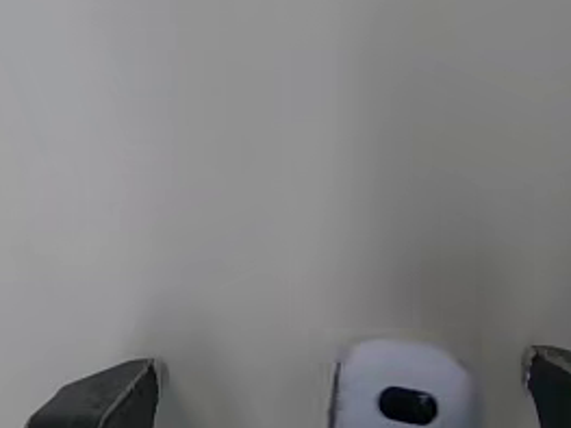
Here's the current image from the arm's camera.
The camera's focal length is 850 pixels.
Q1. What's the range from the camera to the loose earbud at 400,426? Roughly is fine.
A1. 10 centimetres.

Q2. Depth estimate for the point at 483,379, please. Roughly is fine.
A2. 10 centimetres.

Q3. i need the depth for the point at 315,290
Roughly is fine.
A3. 10 centimetres.

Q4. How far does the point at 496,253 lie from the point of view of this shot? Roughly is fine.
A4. 10 centimetres.

